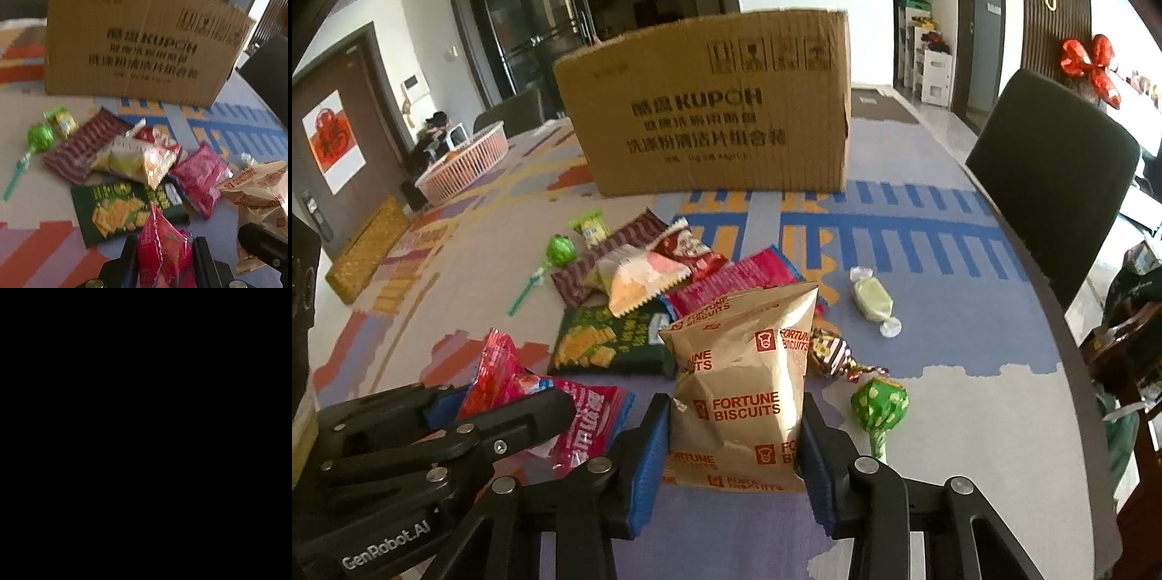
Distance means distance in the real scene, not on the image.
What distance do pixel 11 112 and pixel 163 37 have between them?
19.1cm

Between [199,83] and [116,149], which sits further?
[199,83]

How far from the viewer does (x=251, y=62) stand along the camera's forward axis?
772 mm

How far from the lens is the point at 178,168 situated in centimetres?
20.1

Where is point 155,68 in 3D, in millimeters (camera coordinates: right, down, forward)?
(12, -91, 267)

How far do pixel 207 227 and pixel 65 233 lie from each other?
11.8cm

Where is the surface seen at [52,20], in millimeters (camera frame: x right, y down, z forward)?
(-96, -132, 203)

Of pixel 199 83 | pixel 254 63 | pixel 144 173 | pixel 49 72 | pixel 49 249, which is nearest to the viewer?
pixel 49 249

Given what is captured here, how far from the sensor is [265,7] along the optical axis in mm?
1941

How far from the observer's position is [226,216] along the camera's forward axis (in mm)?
195

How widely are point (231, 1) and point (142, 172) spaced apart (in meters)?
3.711

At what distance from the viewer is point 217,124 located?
0.304 metres

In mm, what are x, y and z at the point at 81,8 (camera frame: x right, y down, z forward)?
(-65, -140, 200)

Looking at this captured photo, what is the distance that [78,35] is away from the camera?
22.2cm

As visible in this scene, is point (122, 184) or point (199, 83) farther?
point (199, 83)

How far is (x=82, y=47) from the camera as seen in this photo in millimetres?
233

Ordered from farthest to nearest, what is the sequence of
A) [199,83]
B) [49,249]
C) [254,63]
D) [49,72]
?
[254,63] > [199,83] > [49,72] > [49,249]

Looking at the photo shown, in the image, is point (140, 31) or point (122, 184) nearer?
point (122, 184)

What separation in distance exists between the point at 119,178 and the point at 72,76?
142mm

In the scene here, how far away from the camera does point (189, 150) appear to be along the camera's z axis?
25.1 cm

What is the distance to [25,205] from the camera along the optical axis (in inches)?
6.39

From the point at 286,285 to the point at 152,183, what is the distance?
0.384 feet

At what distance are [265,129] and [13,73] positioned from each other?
0.404m
